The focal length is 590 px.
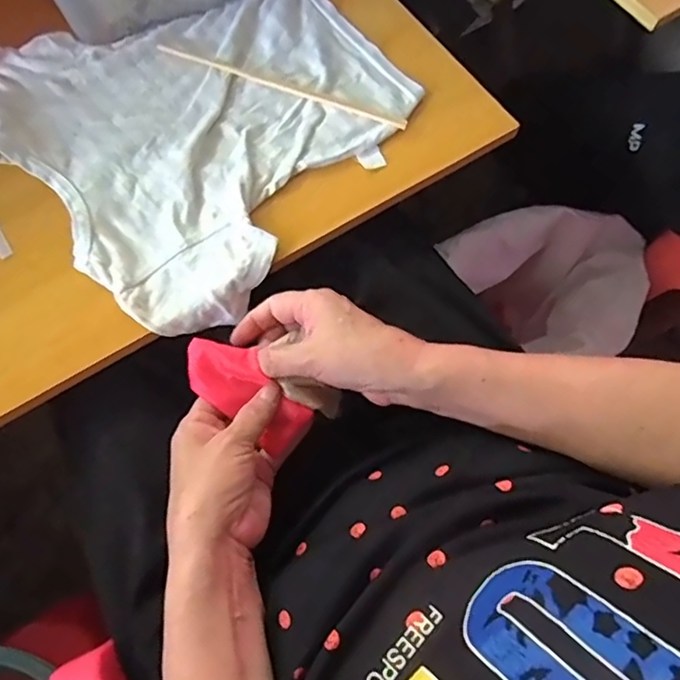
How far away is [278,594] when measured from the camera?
0.35 meters

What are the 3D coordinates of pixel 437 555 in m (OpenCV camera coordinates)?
(0.051, 0.112, 0.304)

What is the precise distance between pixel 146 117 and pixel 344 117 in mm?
165

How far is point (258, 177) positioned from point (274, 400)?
0.19 m

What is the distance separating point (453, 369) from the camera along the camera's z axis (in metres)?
0.37

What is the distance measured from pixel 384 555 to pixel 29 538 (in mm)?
729

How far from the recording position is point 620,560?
0.756ft

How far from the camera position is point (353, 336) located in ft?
1.25

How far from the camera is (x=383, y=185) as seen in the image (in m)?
0.48

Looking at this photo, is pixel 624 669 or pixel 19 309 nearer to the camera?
pixel 624 669

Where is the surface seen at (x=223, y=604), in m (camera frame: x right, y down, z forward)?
(-0.066, 0.149, 0.331)

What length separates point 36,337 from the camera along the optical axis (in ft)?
1.38

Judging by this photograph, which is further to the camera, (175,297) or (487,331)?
(487,331)

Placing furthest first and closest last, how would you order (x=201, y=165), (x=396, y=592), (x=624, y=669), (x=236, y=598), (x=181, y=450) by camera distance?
(x=201, y=165)
(x=181, y=450)
(x=236, y=598)
(x=396, y=592)
(x=624, y=669)

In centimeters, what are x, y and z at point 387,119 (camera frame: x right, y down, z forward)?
(4.0, -18.7, 49.6)

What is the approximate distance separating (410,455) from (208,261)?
0.679 feet

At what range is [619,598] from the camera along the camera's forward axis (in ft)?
0.71

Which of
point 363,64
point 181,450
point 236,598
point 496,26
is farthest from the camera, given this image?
point 496,26

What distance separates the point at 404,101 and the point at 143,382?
32.1cm

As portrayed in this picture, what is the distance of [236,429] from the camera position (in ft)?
1.23

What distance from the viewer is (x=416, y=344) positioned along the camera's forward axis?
0.38 m

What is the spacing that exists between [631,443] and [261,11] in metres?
0.48

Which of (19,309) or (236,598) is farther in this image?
(19,309)
